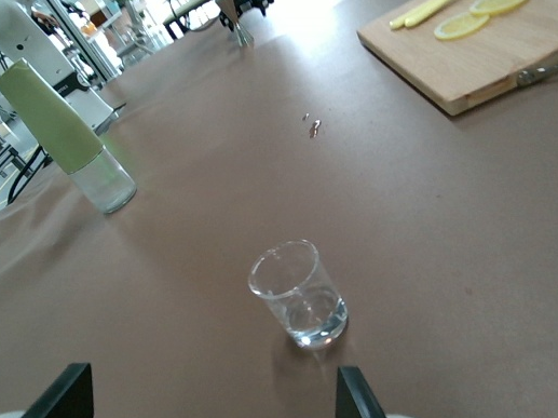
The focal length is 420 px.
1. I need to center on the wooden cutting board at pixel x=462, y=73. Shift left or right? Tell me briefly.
That's right.
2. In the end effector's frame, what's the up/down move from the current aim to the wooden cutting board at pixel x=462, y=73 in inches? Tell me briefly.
Roughly 6.9 inches up.
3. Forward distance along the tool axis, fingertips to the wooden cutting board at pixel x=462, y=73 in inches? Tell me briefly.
It's 10.2 inches.
